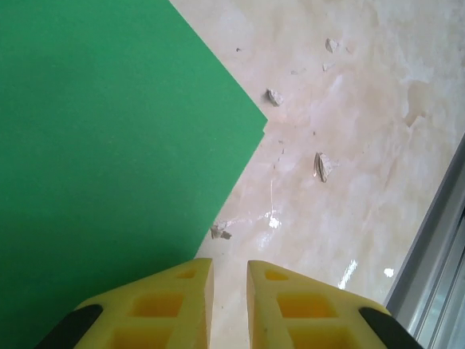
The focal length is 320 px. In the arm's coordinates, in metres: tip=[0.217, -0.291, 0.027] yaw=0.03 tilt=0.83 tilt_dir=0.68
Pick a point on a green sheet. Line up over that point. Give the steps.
Green sheet: at (119, 135)
Where the gripper would land: (202, 262)
Error right in the picture ≈ -0.028 m
Error up in the picture ≈ 0.041 m
Picture right, in the arm's axes = (cos(yaw), sin(yaw)) = (cos(0.03), sin(0.03)) = (1.000, 0.030)
Picture up, in the arm's axes = (-sin(yaw), cos(yaw)) = (-0.030, 1.000)
Move = error right × picture right + error up × picture up = -0.028 × (1.000, 0.030) + 0.041 × (-0.030, 1.000) = (-0.029, 0.040) m
Target = tip + move = (0.217, -0.291) + (-0.029, 0.040) = (0.188, -0.251) m
Length of the move = √((-0.029)² + 0.040²) = 0.049 m
Lined up to begin with (within 0.02 m)? 0.049 ≥ 0.02, so no
